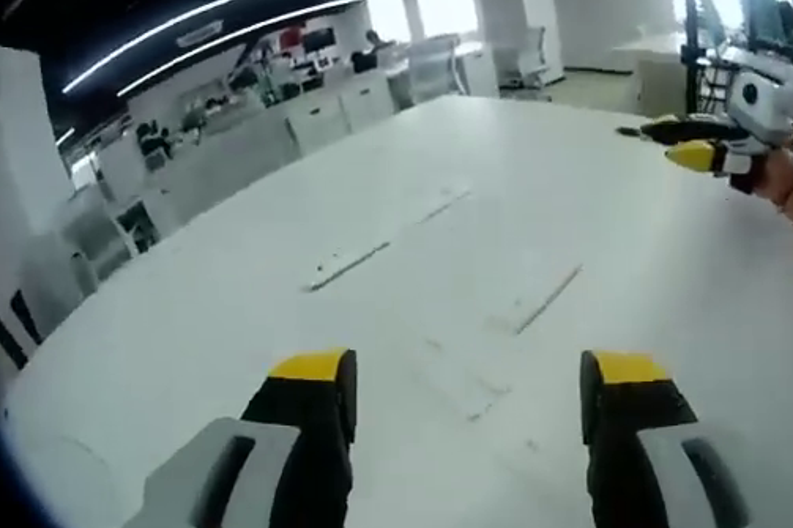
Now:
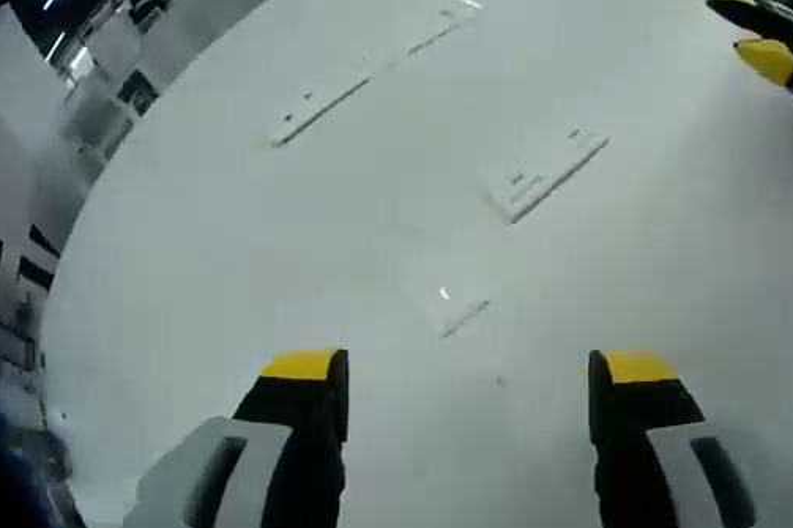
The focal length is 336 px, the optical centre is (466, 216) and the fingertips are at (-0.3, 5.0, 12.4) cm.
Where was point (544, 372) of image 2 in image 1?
[559, 433]
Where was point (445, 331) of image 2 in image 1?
[468, 417]
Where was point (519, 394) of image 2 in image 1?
[539, 457]
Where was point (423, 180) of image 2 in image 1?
[442, 312]
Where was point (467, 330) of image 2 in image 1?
[489, 414]
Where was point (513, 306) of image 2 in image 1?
[527, 392]
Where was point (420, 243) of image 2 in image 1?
[443, 355]
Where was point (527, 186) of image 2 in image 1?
[526, 306]
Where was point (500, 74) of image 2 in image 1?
[494, 233]
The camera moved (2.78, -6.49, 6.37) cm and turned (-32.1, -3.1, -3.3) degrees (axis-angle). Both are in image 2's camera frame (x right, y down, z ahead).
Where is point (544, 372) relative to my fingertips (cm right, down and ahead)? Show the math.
In image 1: (559, 433)
Lens distortion: too large to triangulate
Depth by eye ≈ 19.0 cm
Right of the camera ≈ 4.9 cm
Down from the camera ≈ 9.8 cm
From the fingertips = (right, down, depth) - fingertips = (4.9, 9.8, 19.0) - (-0.3, 5.0, 12.4) = (5.2, 4.8, 6.6) cm
Would closing now pinch that exact spot? no
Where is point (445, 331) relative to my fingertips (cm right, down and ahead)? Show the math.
In image 1: (468, 417)
Lens distortion: too large to triangulate
Depth by eye ≈ 21.6 cm
Right of the camera ≈ -1.4 cm
Down from the camera ≈ 7.8 cm
From the fingertips = (right, down, depth) - fingertips = (-1.4, 7.8, 21.6) - (-0.3, 5.0, 12.4) = (-1.1, 2.8, 9.2) cm
Would closing now pinch that exact spot? no
